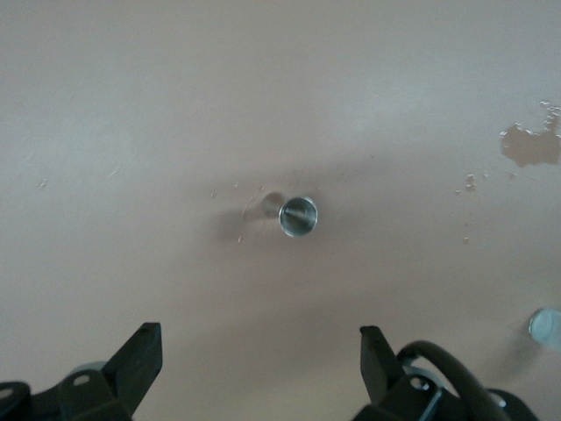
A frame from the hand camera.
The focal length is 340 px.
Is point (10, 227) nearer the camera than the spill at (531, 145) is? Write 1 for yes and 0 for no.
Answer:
1
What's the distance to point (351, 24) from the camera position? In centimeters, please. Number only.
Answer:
50.4
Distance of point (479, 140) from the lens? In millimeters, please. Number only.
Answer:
592
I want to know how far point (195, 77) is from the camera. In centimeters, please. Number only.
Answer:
46.0
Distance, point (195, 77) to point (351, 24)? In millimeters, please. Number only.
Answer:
245
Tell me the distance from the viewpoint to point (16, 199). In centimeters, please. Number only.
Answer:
42.7
